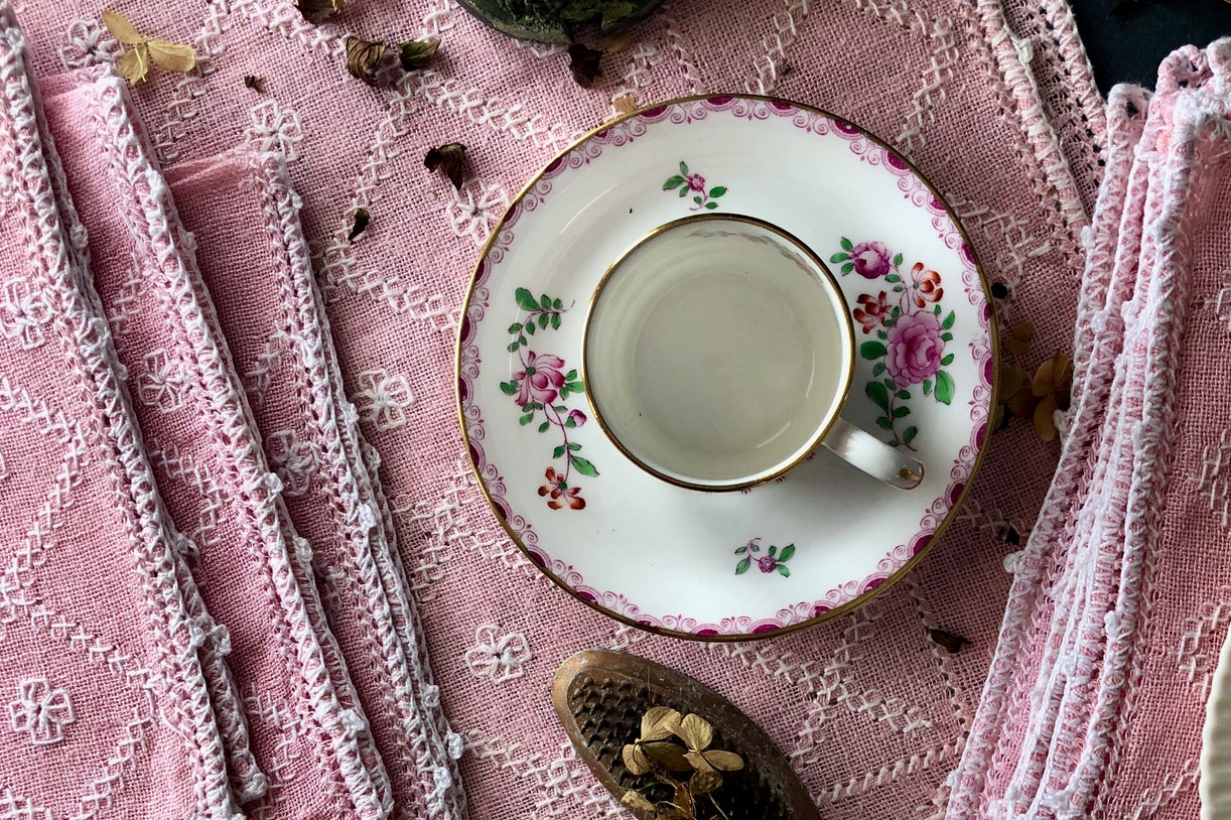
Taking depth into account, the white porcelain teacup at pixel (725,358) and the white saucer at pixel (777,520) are 37 millimetres apart.
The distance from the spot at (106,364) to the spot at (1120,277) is 222 millimetres.
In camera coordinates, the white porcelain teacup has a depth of 429 millimetres.
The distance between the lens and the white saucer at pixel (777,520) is 434 millimetres.
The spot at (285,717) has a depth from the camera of 443 millimetres.
